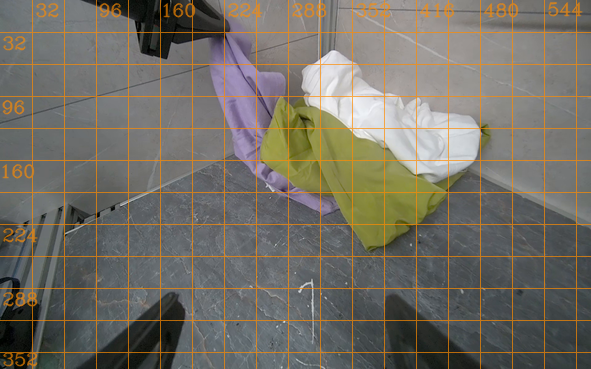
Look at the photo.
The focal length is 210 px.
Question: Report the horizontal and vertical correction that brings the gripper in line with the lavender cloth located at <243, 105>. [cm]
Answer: To line the gripper up with the lavender cloth located at <243, 105>, it should move 5.8cm left and 4.4cm up.

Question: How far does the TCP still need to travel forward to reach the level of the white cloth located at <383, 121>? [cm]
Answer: In the pointing direction, the distance still to close between the jaws and the white cloth located at <383, 121> is 29.0cm.

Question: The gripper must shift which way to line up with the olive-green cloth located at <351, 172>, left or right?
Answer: The side of the gripper that the olive-green cloth located at <351, 172> is on is the right.

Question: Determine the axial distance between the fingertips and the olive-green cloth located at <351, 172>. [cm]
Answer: Along the tool axis, the olive-green cloth located at <351, 172> sits beyond the tool tip by 23.4cm.

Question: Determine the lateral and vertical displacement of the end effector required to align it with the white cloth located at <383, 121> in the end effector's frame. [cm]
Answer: The end effector points straight at the white cloth located at <383, 121> after shifting 17.2cm right and 1.8cm up.

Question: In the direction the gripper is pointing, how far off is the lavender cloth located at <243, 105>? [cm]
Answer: To be level with the lavender cloth located at <243, 105>, the gripper must still advance 27.6cm.

